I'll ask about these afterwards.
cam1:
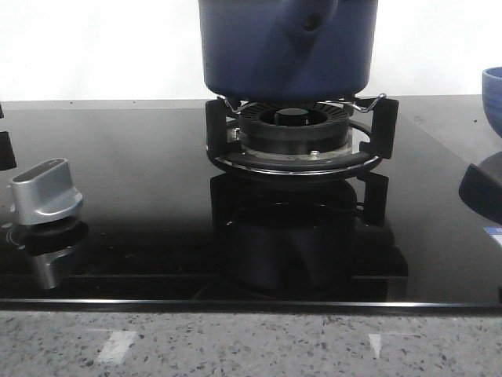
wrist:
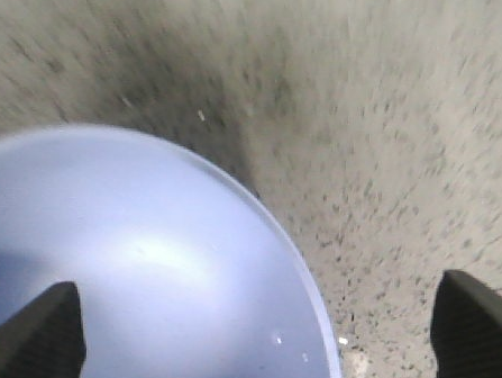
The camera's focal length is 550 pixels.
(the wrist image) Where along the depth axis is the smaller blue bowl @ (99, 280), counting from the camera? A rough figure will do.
223 mm
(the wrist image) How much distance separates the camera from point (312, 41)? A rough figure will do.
229 mm
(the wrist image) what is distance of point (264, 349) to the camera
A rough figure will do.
202 mm
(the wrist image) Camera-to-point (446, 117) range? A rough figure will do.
220 mm
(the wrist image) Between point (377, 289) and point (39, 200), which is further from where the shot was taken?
point (377, 289)
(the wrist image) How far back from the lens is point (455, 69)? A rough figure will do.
221 mm
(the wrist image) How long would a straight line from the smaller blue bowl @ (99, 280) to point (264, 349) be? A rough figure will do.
72 mm
